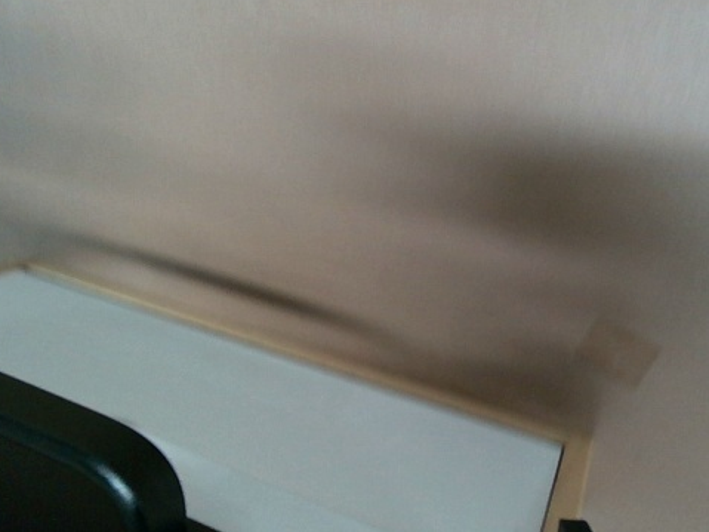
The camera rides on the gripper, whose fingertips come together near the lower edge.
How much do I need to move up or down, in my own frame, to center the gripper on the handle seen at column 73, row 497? Up: 2.2 centimetres.
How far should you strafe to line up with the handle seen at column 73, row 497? Left: 7.4 centimetres.
